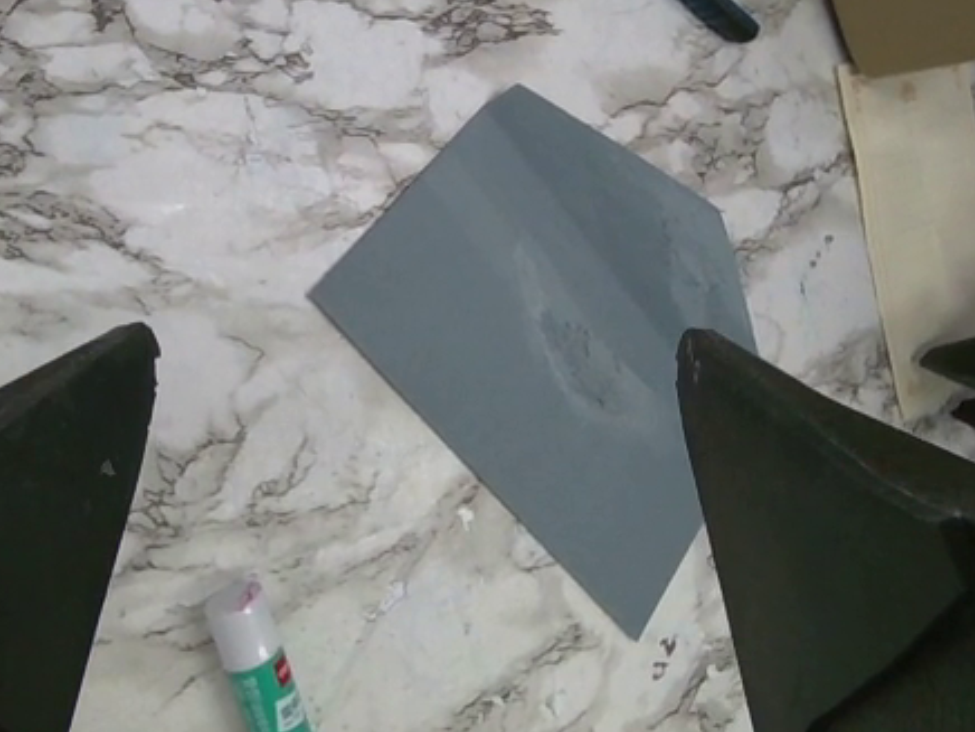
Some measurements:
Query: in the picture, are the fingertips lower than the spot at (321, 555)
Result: no
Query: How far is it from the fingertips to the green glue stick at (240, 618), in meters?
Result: 0.181
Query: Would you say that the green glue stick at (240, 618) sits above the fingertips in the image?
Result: no
